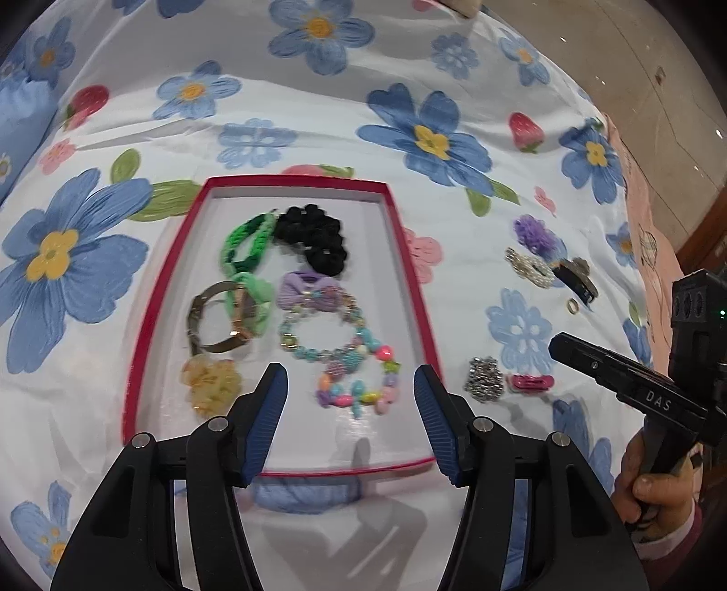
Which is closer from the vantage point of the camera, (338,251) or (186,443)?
(186,443)

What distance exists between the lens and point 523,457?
61mm

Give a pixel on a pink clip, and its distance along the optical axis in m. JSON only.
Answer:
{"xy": [530, 383], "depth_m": 0.221}

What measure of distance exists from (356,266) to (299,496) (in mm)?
199

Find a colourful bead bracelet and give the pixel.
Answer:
[359, 391]

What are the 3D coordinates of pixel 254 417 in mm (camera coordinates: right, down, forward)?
(-31, 38, 80)

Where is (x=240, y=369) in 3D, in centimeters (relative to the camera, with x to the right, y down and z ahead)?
(-7.9, 5.1, 18.6)

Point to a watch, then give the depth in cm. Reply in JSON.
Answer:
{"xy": [214, 328], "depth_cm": 20.0}

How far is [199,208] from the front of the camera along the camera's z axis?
0.839ft

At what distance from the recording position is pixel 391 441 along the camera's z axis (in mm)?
175

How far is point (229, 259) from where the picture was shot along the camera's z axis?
230 mm

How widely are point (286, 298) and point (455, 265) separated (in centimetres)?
18.7

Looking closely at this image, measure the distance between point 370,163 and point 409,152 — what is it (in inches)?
3.92

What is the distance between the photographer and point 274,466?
0.152m

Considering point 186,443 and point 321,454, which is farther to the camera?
point 321,454

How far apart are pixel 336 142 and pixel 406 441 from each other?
38.2cm

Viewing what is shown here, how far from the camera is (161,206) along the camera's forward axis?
247 mm

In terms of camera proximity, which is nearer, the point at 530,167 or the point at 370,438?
the point at 370,438

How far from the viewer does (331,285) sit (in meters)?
0.223

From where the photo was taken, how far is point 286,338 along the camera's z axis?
0.206 meters

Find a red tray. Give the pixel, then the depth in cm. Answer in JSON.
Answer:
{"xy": [411, 282], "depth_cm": 23.4}
